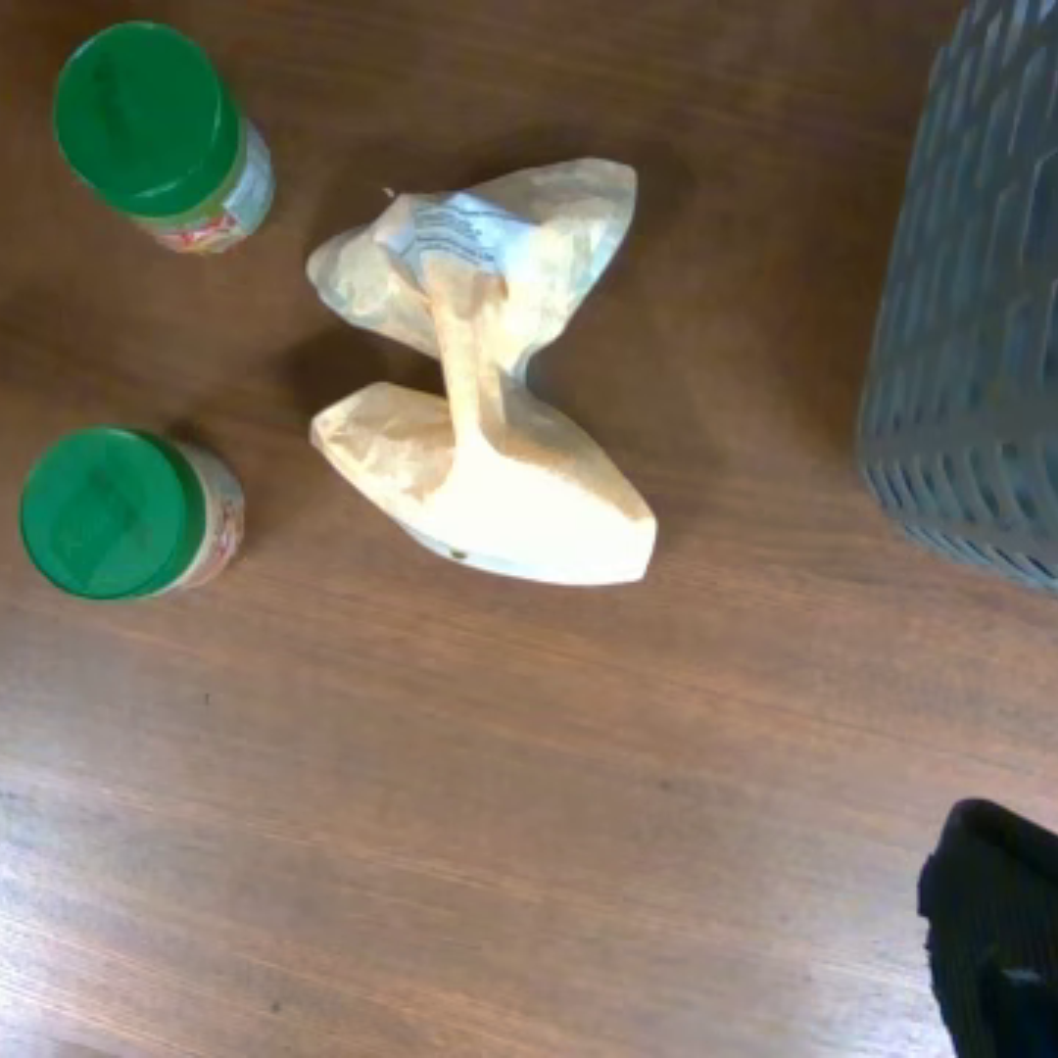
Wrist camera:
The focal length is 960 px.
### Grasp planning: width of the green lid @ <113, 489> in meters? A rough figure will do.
About 0.07m

